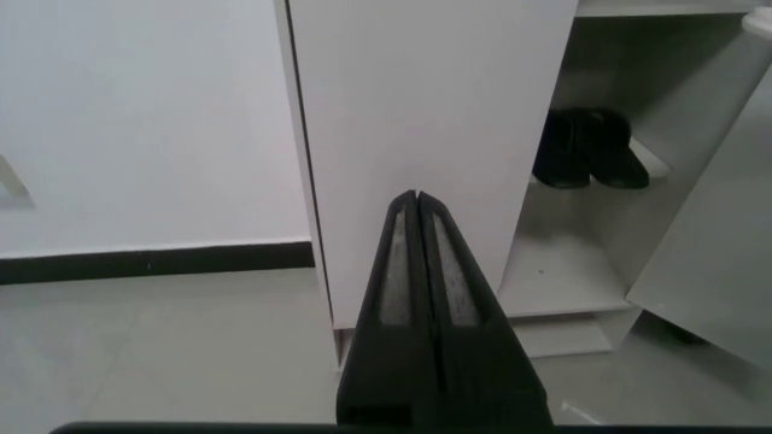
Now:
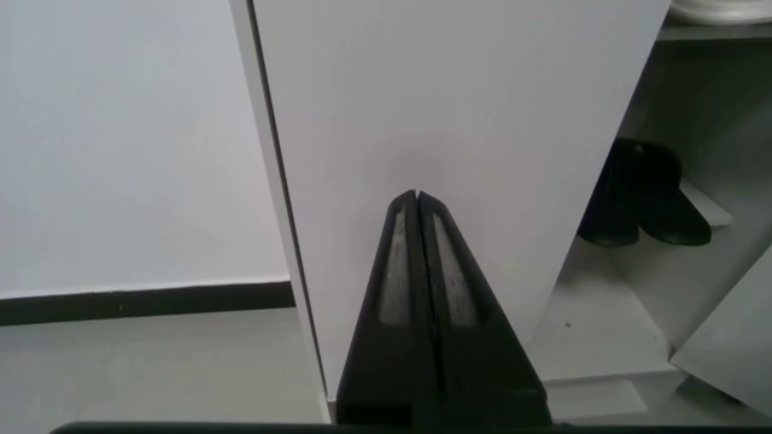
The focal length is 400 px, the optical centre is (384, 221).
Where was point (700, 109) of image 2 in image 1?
[646, 81]
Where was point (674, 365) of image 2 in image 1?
[629, 302]
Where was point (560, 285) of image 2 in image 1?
[536, 239]
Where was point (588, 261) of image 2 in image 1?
[559, 221]
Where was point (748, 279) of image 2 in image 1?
[677, 215]
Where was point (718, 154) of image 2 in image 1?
[659, 118]
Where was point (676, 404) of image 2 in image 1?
[635, 342]
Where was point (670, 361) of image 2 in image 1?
[625, 298]
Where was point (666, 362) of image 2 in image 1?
[622, 299]
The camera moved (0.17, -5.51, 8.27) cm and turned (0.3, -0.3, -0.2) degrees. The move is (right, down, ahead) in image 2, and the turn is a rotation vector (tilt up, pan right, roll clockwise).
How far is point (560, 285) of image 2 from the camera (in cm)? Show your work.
Match in image 1: (536, 239)
Lens distortion: small
Corrected for the turn = (536, 239) rotated by (-0.3, 0.3, 0.2) degrees = (538, 242)
Disparity in y = 242 - 285 = -43 px
Pixels from centre = 242 - 221 = 21 px
Depth = (focal length × move down - pixels from centre × move ahead) / disparity = (400 × (-5.51) - 21 × 8.27) / (-43) = (-2204 - 173.67) / (-43) = -2377.67 / (-43) = 55.3 cm
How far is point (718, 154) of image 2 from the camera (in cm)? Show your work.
Match in image 1: (659, 118)
Lens distortion: small
Corrected for the turn = (659, 118) rotated by (-0.3, 0.3, 0.2) degrees = (662, 121)
Disparity in x = 662 - 718 = -56 px
Pixels from centre = 662 - 384 = 278 px
Depth = (focal length × move right - pixels from centre × move ahead) / disparity = (400 × 0.17 - 278 × 8.27) / (-56) = (68 - 2299.06) / (-56) = -2231.06 / (-56) = 39.8 cm
